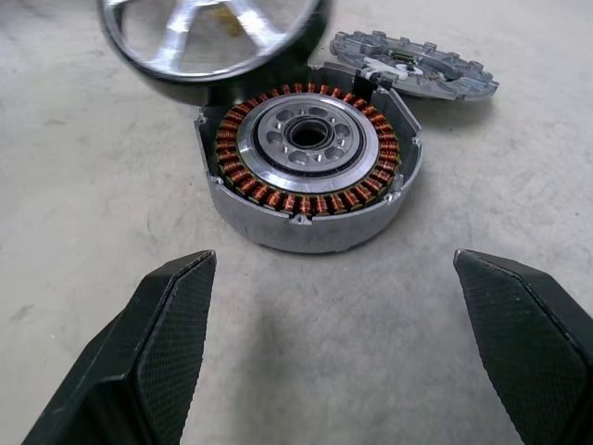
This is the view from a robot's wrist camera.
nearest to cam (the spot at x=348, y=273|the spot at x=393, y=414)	The spot at x=393, y=414
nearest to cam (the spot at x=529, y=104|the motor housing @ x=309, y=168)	The motor housing @ x=309, y=168
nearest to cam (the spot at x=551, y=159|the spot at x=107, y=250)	The spot at x=107, y=250
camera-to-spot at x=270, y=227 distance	12.9 cm
